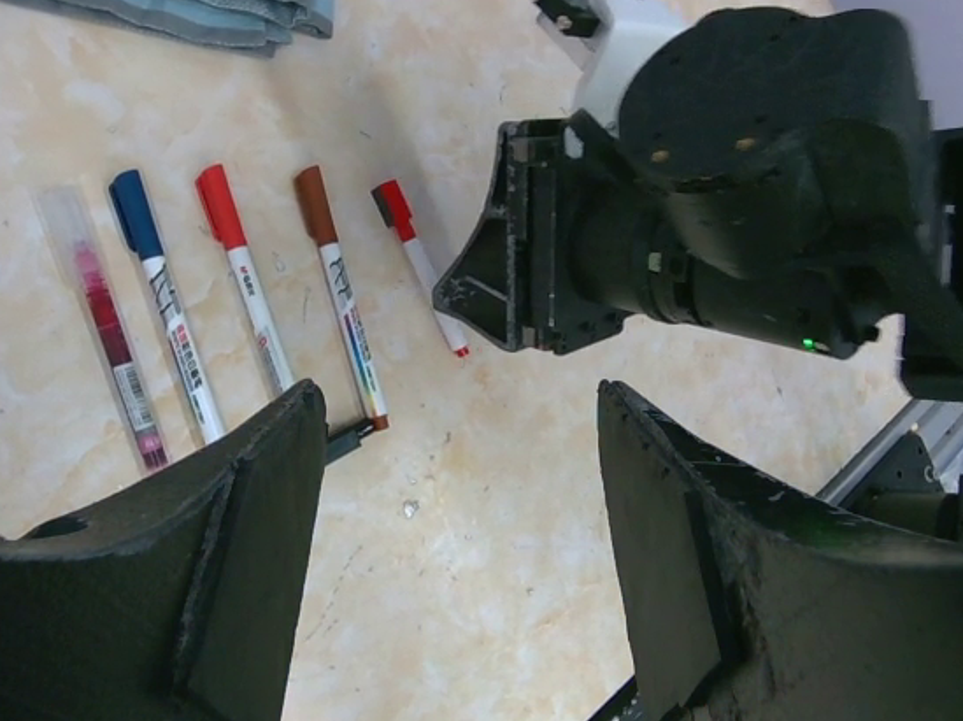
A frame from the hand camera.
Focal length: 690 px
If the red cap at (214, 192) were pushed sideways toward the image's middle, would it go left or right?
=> right
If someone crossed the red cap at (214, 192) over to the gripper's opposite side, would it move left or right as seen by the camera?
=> right
